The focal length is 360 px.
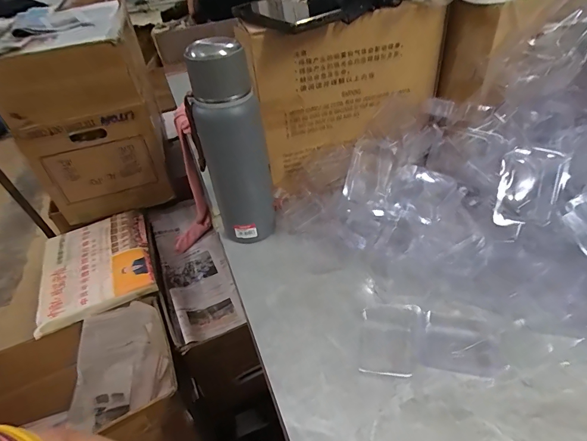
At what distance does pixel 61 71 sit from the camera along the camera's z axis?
0.825 metres

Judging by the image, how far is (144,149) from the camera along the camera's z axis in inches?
41.62

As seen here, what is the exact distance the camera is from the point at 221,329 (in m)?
0.843

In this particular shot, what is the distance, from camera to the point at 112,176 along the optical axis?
110.5 centimetres

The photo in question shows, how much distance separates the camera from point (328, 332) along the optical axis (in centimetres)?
42.3

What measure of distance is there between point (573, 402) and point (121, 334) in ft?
3.101

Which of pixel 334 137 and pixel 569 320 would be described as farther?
pixel 334 137

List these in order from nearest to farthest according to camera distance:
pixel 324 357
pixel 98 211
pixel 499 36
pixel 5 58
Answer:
pixel 324 357, pixel 499 36, pixel 5 58, pixel 98 211

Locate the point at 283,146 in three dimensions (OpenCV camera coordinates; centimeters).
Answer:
(-1.6, -11.6, 55.8)

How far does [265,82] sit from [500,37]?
31.7cm

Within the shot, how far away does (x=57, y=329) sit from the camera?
83.2 cm

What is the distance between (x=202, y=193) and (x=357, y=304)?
2.405 ft

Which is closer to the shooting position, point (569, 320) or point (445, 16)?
point (569, 320)

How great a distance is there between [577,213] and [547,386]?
0.202 meters

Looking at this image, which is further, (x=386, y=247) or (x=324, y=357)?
(x=386, y=247)

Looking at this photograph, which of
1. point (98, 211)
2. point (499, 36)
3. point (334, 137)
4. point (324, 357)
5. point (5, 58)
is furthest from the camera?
point (98, 211)

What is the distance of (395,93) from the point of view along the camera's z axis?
1.783 ft

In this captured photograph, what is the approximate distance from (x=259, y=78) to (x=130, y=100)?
2.054ft

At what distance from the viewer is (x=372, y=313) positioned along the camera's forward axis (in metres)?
0.437

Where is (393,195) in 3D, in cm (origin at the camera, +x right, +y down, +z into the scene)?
(14.1, -3.6, 50.3)

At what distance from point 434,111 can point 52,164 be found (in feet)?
3.266

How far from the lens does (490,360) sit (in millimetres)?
384

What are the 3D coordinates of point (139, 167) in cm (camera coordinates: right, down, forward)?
(-47.7, -16.3, 110.0)
